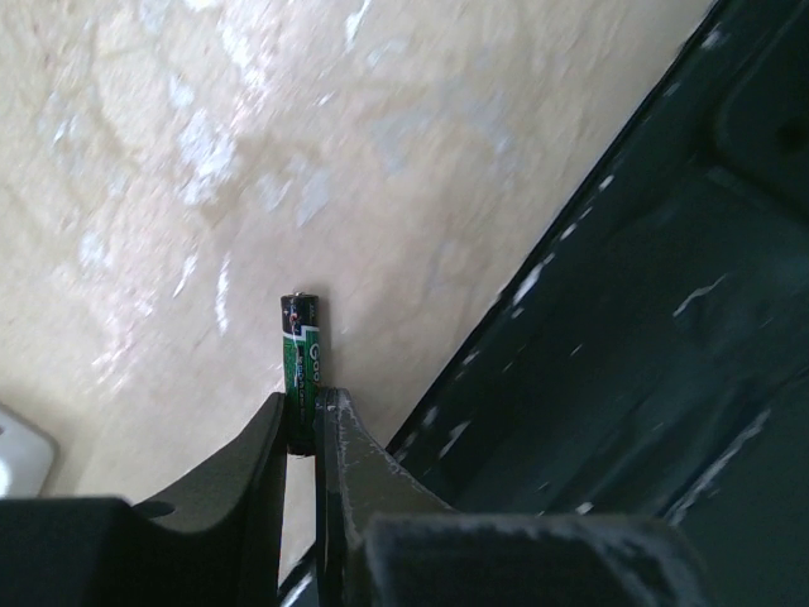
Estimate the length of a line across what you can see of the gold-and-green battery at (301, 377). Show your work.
True size ≈ 4.2 cm
Edges: (299, 293), (304, 454)
Size in the image = √((304 - 299)² + (454 - 293)²) = 161 px
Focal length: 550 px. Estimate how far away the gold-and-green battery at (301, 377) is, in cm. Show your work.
Distance from the camera = focal length × true size / size in the image = 550 × 4.2 / 161 = 14.3 cm
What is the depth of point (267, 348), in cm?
15.4
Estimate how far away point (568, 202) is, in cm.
13.3
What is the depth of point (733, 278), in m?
0.123
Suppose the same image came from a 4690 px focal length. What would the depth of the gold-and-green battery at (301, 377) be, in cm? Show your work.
Distance from the camera = focal length × true size / size in the image = 4690 × 4.2 / 161 = 122.3 cm
